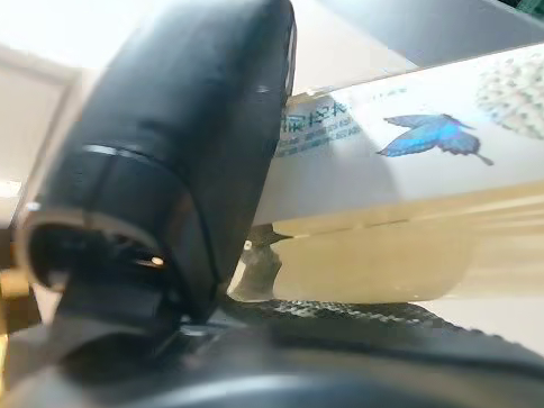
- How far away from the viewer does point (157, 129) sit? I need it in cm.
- 5.7 cm
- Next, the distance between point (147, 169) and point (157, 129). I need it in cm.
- 0.7 cm
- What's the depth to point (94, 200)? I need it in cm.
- 5.2 cm
